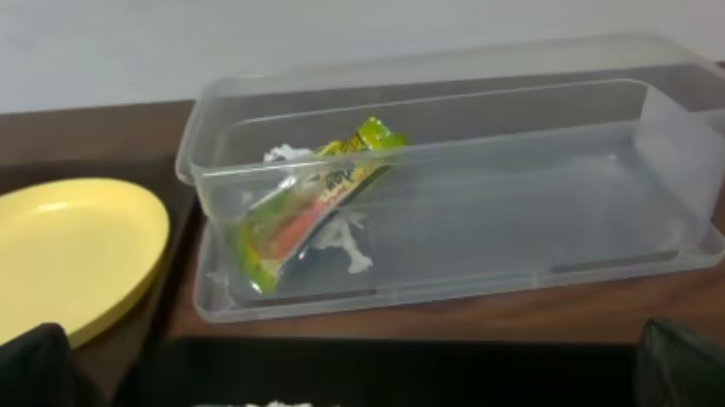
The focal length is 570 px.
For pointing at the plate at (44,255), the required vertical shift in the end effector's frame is down.
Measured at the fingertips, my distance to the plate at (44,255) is 14.6 inches.
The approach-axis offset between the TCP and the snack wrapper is 8.6 inches.
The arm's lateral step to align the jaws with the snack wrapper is 1.4 inches left.
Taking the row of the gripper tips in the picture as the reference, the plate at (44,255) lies above it.
